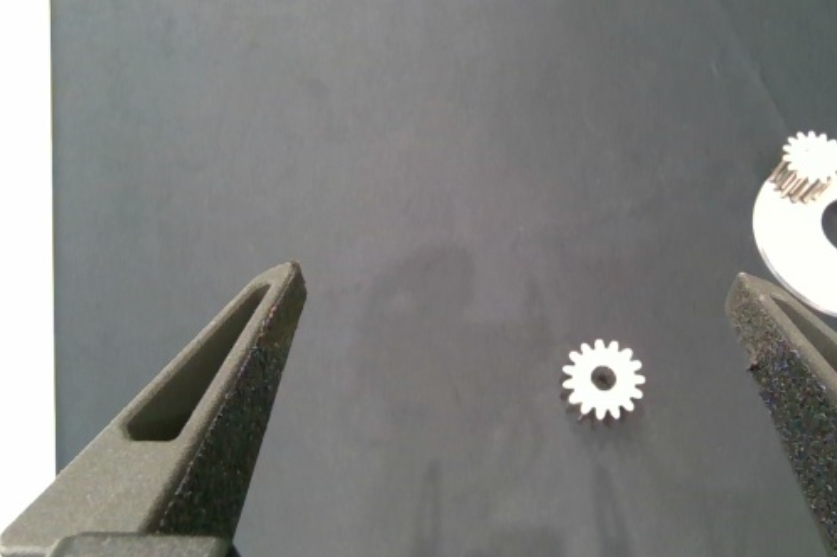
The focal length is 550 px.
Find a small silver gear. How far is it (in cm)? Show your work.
Position in the image: (810, 167)
Endpoints: (791, 200), (824, 136)
Apparent span = √((824 - 791)² + (200 - 136)²) = 72 px
Actual span ≈ 5.0 cm
Distance = focal length · actual span / apparent span = 550 · 5.0 / 72 = 38.2 cm
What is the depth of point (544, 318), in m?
0.390
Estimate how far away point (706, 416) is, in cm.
35.8
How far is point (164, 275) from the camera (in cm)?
41.9
